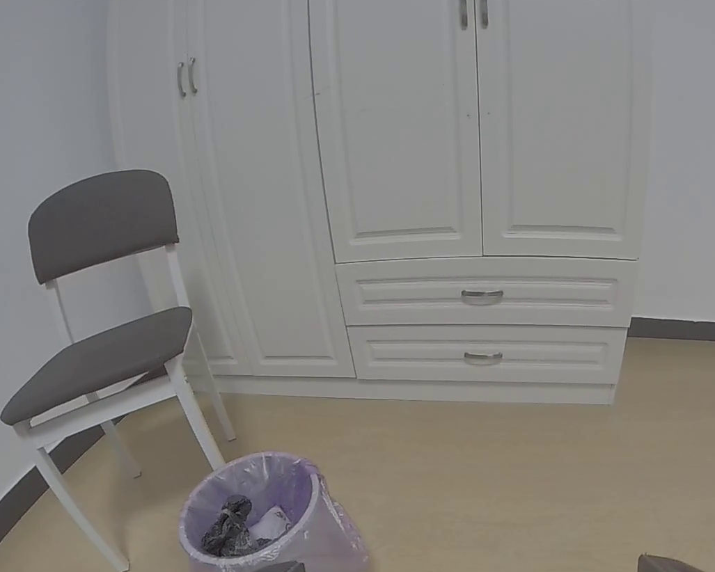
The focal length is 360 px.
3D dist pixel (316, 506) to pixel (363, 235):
69cm.
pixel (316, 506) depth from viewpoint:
46cm.
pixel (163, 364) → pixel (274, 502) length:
31cm.
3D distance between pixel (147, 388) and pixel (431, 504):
61cm.
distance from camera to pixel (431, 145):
86cm.
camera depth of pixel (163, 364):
62cm.
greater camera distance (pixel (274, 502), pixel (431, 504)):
Pixel (431, 504).
